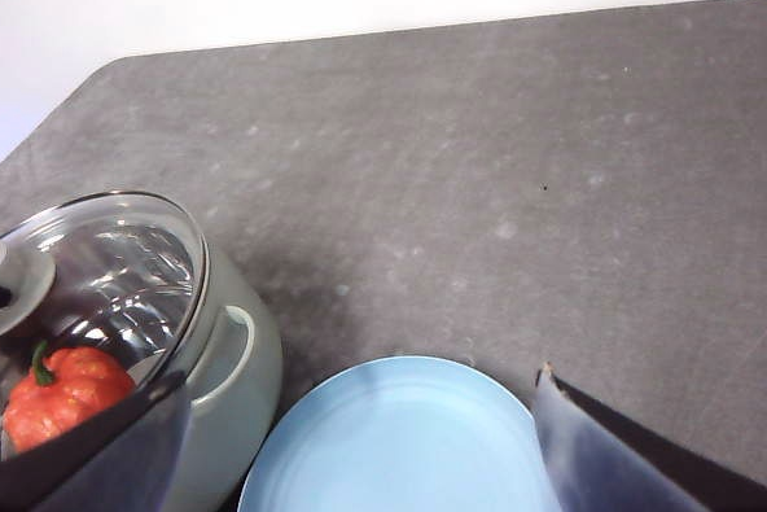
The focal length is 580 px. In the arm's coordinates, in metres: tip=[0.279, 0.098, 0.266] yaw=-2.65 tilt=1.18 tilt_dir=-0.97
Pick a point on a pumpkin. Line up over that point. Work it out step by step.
Pumpkin: pixel (65, 393)
Where the gripper would land: below the image
Gap right in the image ≈ -0.232 m
Gap up in the image ≈ 0.134 m
Image right, in the arm's axes = (cos(yaw), sin(yaw)) = (cos(-2.65), sin(-2.65)) = (-0.882, -0.472)
Image up, in the arm's axes = (-sin(yaw), cos(yaw)) = (0.472, -0.882)
Move = gap right × image right + gap up × image up = -0.232 × (-0.882, -0.472) + 0.134 × (0.472, -0.882) = (0.268, -0.009) m
Target = tip + move = (0.279, 0.098) + (0.268, -0.009) = (0.547, 0.089) m
Distance to move = √(0.268² + (-0.009)²) = 0.268 m
Lined up before moving (within 0.02 m)? 0.268 ≥ 0.02, so no
